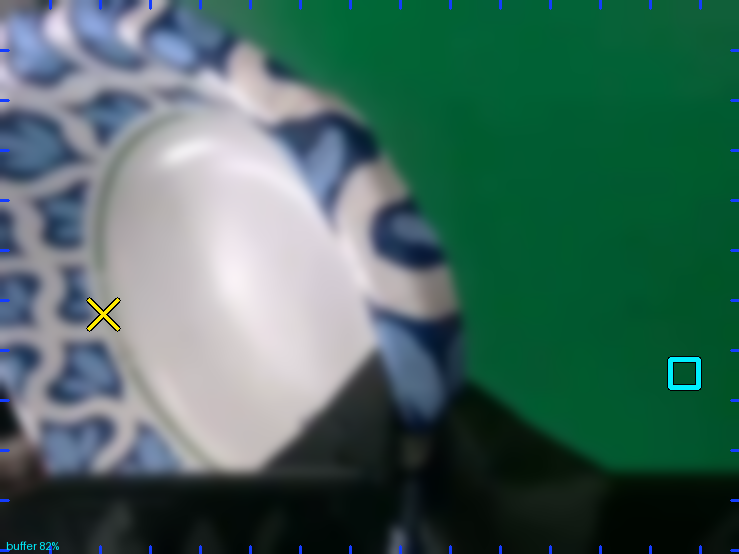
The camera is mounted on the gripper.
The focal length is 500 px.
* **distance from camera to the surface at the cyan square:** 21.9 cm.
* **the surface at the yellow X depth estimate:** 18.0 cm.
